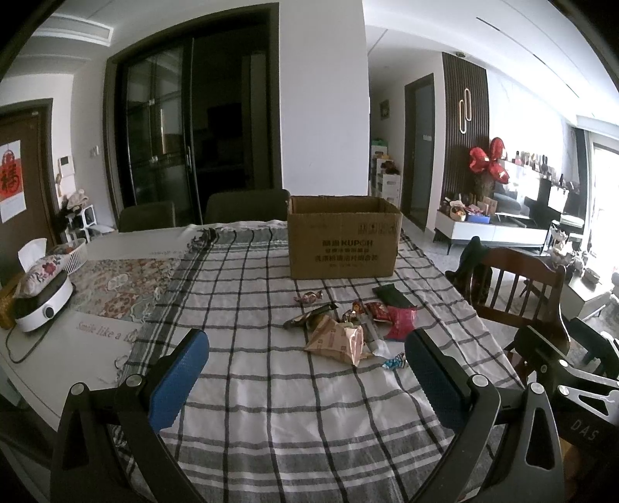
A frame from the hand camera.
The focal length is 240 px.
* **width of the cardboard box at pixel (349, 236):** 22.4 cm
* **camera range to the cardboard box at pixel (349, 236):** 45.8 cm
